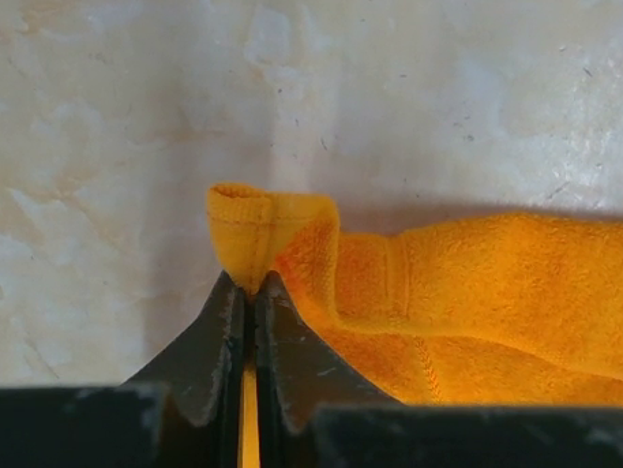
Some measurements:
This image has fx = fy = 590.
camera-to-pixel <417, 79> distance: 7 inches
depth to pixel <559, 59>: 7 inches
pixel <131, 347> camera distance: 9 inches
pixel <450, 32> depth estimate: 7 inches
